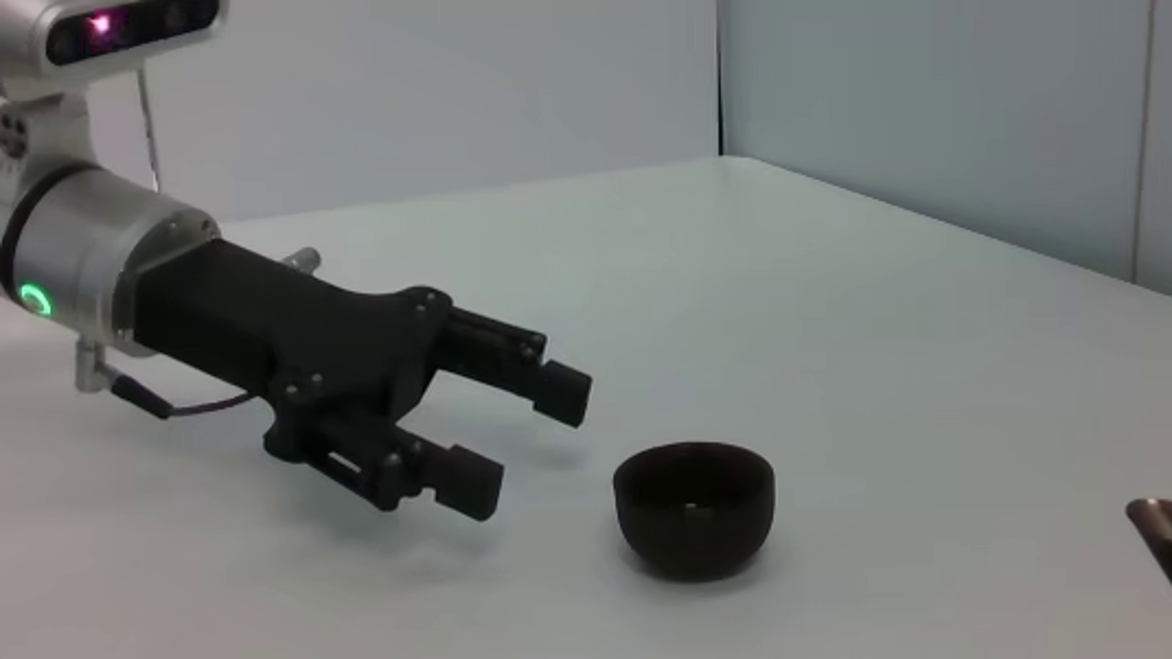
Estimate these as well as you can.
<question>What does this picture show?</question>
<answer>A silver robot arm with a black two-fingered gripper reaches over a white surface near a small dark bowl, with pale walls behind.</answer>
<question>To pick up the teacup at (693, 504), how wide is it across? Answer in a sentence.</question>
<answer>The width across the teacup at (693, 504) works out to 48 mm.</answer>
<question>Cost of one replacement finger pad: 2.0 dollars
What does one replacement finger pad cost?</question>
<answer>One replacement finger pad costs 2.0 dollars.</answer>
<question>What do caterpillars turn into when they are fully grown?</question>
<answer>Caterpillars turn into butterflies or moths.</answer>
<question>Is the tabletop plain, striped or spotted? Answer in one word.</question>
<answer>Plain</answer>
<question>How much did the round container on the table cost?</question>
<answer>I can't tell its price from the photo.</answer>
